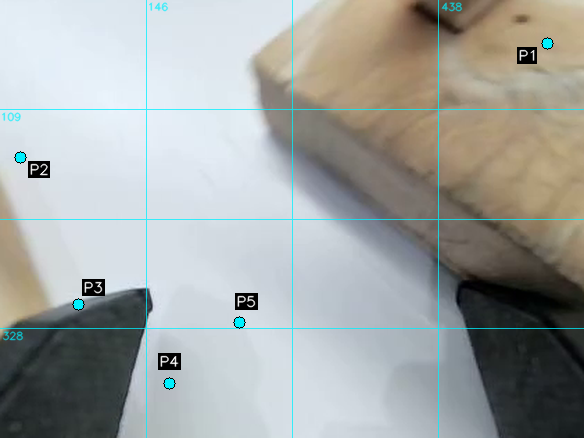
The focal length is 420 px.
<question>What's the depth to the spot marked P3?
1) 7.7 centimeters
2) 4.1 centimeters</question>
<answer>1) 7.7 centimeters</answer>
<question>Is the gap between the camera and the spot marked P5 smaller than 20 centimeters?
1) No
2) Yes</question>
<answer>2) Yes</answer>
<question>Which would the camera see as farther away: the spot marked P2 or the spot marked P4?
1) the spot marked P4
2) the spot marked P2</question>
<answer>2) the spot marked P2</answer>
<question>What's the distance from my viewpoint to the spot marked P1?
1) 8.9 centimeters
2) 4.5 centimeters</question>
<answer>1) 8.9 centimeters</answer>
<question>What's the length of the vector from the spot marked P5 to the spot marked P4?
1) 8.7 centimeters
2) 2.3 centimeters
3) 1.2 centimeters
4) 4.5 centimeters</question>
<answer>2) 2.3 centimeters</answer>
